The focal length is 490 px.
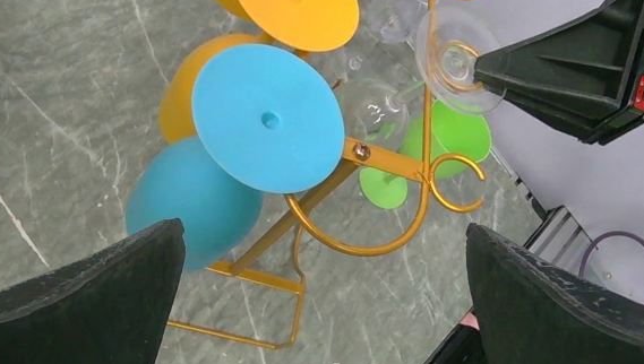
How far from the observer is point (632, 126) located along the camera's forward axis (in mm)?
277

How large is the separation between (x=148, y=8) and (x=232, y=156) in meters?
0.489

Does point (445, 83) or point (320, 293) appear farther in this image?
point (320, 293)

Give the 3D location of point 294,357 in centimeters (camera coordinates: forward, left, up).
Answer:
(53.1, 2.9, -19.0)

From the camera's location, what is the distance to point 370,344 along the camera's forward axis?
1.877ft

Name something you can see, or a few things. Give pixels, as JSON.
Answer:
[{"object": "blue glass", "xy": [262, 117]}]

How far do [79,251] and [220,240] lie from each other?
248 millimetres

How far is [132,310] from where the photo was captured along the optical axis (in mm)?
117

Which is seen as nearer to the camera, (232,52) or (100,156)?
(232,52)

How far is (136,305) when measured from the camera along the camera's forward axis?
0.389 feet

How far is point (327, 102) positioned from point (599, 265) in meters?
0.727

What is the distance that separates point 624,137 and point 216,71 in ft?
2.178

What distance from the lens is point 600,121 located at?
0.937 ft

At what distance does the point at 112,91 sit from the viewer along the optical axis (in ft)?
1.827

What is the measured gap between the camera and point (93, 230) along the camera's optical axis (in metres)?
0.496

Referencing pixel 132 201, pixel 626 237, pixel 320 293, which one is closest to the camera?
pixel 132 201

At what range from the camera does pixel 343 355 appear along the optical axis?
553 mm

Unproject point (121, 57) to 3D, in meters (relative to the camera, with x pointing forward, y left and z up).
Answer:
(0.576, 0.233, 0.146)
